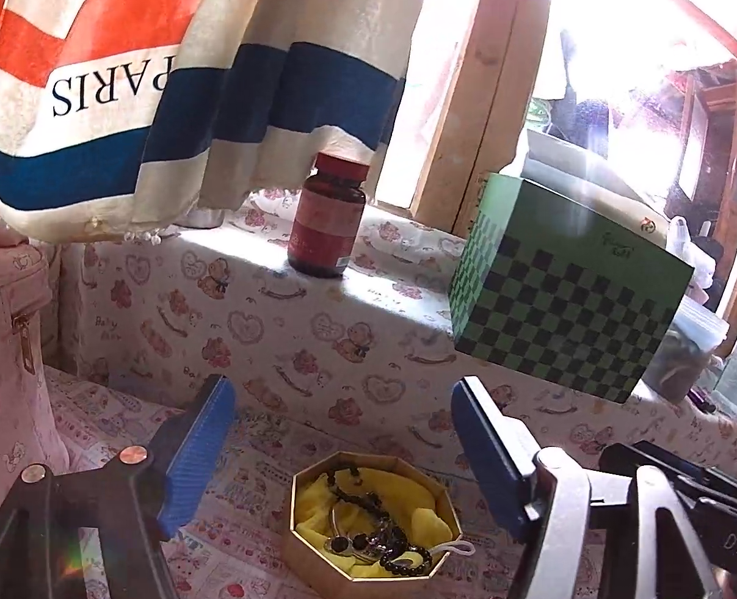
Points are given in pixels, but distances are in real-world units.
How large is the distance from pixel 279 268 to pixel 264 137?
114 mm

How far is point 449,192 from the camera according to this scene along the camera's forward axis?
41.5 centimetres

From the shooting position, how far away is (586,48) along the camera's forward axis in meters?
0.617

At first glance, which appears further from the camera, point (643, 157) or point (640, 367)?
point (643, 157)

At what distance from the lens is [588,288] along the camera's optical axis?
0.785ft

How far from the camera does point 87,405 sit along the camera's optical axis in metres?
0.265

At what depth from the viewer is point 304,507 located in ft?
0.752

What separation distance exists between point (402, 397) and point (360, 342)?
0.208ft

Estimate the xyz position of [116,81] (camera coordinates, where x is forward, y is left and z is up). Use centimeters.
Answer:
(23.6, 22.1, 19.3)

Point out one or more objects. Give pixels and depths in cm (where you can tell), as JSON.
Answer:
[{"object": "checked green box", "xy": [568, 314], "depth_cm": 24.9}, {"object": "brown bottle", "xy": [330, 222], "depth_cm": 30.2}, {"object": "bead bracelet", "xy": [373, 516]}]

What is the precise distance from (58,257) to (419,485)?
436 mm

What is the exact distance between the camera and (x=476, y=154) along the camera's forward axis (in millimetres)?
399

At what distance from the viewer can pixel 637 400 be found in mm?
292

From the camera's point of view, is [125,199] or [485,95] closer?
[125,199]

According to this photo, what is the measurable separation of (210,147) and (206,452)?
19.7 cm

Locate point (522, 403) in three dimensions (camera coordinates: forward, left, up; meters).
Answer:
(0.306, -0.138, -0.093)

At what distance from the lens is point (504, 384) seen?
30.1 centimetres

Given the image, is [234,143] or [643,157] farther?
[643,157]
